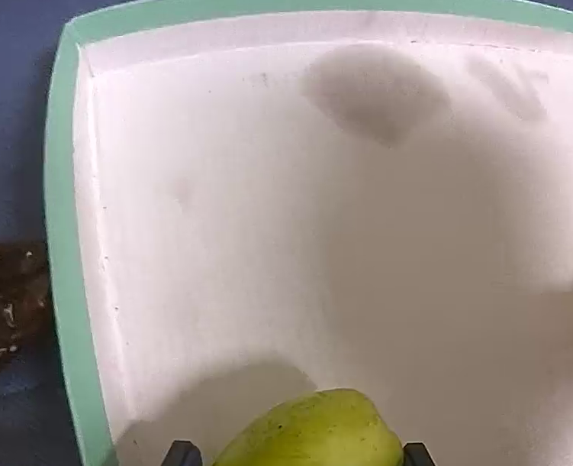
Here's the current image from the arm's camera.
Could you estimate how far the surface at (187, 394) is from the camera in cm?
Depth: 13 cm.
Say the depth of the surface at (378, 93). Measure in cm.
The surface at (378, 93) sits about 18 cm away.
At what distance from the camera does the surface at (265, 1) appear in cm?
Close to 16 cm.
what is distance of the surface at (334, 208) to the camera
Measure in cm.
15 cm or so.
